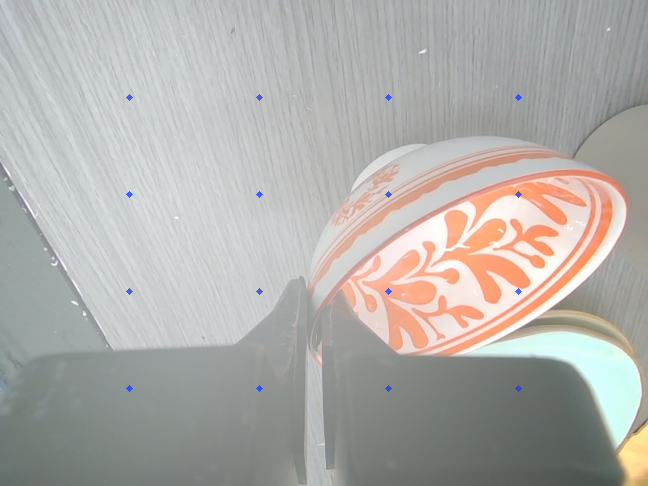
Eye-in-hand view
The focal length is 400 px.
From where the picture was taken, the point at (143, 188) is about 16.8 centimetres away.
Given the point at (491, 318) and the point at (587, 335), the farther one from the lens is the point at (587, 335).
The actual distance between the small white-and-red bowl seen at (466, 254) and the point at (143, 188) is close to 13.9 centimetres.
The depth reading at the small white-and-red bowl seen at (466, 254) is 16.4 centimetres.
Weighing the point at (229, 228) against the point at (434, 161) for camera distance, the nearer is the point at (434, 161).
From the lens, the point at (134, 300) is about 19.6 centimetres away.
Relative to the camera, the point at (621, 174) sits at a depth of 19.1 centimetres.
